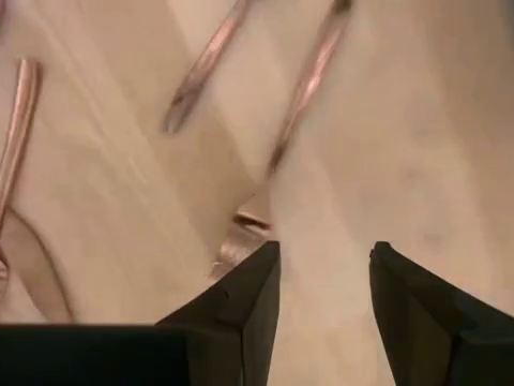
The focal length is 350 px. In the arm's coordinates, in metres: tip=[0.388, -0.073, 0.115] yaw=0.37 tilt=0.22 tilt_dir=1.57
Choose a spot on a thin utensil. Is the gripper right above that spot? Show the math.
Thin utensil: at (250, 234)
Where the gripper would land: (295, 193)
Offset right in the picture ≈ -0.031 m
Offset up in the picture ≈ -0.028 m
Picture right, in the arm's axes = (cos(yaw), sin(yaw)) = (cos(0.37), sin(0.37)) = (0.932, 0.362)
Picture up, in the arm's axes = (-sin(yaw), cos(yaw)) = (-0.362, 0.932)
Move = offset right × picture right + offset up × picture up = -0.031 × (0.932, 0.362) + (-0.028) × (-0.362, 0.932) = (-0.019, -0.037) m
Target = tip + move = (0.388, -0.073) + (-0.019, -0.037) = (0.369, -0.110) m
Length of the move = √((-0.019)² + (-0.037)²) = 0.042 m
Lined up (within 0.02 m)? 0.042 ≥ 0.02, so no
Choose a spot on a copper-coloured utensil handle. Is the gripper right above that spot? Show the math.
Copper-coloured utensil handle: at (28, 70)
Where the gripper would land: (295, 193)
Offset right in the picture ≈ -0.159 m
Offset up in the picture ≈ 0.076 m
Picture right, in the arm's axes = (cos(yaw), sin(yaw)) = (cos(0.37), sin(0.37)) = (0.932, 0.362)
Picture up, in the arm's axes = (-sin(yaw), cos(yaw)) = (-0.362, 0.932)
Move = offset right × picture right + offset up × picture up = -0.159 × (0.932, 0.362) + 0.076 × (-0.362, 0.932) = (-0.176, 0.013) m
Target = tip + move = (0.388, -0.073) + (-0.176, 0.013) = (0.212, -0.060) m
Length of the move = √((-0.176)² + 0.013²) = 0.176 m
Lined up (within 0.02 m)? 0.176 ≥ 0.02, so no
